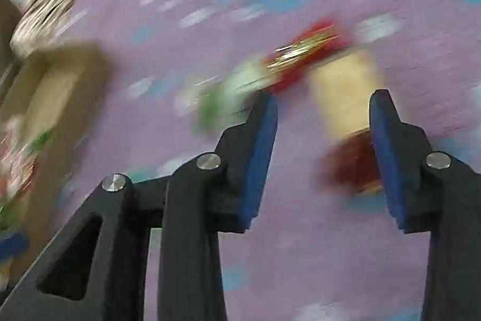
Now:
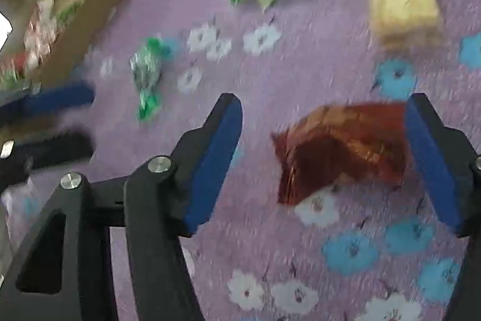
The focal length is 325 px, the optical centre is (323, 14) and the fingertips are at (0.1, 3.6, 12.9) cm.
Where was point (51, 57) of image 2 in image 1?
[35, 188]
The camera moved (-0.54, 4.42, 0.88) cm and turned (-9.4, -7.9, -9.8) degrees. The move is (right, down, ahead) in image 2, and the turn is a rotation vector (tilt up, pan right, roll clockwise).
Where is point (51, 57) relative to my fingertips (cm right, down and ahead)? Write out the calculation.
Match in image 1: (35, 188)
Lens distortion: too large to triangulate
Estimated depth ~ 21.7 cm
Right of the camera ~ -24.9 cm
Down from the camera ~ 4.0 cm
Offset = (right, down, depth) - fingertips = (-24.9, 4.0, 21.7) - (0.1, 3.6, 12.9) = (-25.0, 0.4, 8.8) cm
Between the fingers? no
